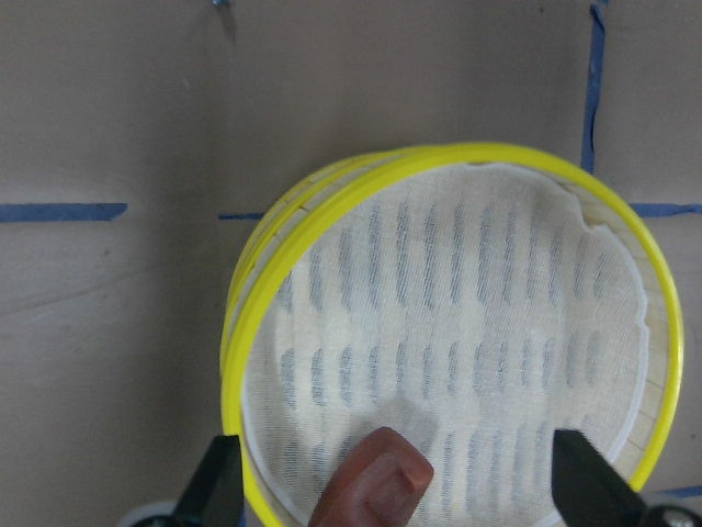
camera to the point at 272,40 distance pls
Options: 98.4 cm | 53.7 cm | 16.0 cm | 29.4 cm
29.4 cm

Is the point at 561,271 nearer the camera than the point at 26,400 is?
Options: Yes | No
Yes

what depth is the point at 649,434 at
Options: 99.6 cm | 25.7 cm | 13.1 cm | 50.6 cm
25.7 cm

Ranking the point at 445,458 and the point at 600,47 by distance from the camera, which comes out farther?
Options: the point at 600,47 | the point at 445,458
the point at 600,47

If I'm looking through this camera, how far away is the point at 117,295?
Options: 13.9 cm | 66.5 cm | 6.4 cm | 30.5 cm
30.5 cm

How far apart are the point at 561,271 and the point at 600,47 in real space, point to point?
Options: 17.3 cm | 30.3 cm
17.3 cm

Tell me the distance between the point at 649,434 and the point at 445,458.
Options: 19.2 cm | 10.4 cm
10.4 cm

